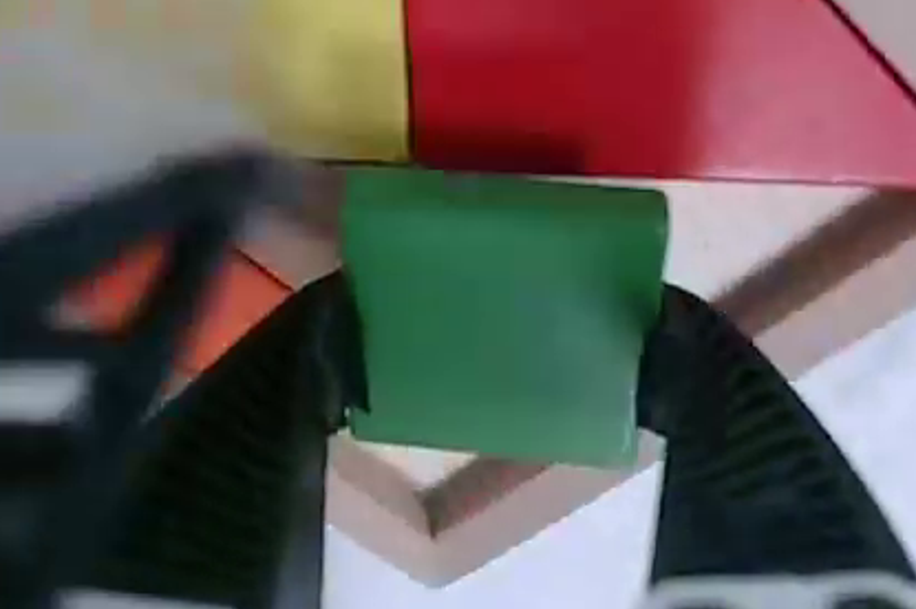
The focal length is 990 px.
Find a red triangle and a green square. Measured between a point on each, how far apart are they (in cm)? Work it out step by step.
Red triangle: at (590, 16), depth ≈ 10.6 cm
Green square: at (493, 356), depth ≈ 11.4 cm
Offset across the image ≈ 3.9 cm
Depth offset = 11.4 − 10.6 = 0.8 cm
Total distance = √(offset across the image² + depth offset²) = √(3.9² + 0.8²) = 4.0 cm
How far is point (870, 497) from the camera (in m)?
0.089
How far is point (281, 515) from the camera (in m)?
0.087
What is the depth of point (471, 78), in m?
0.110
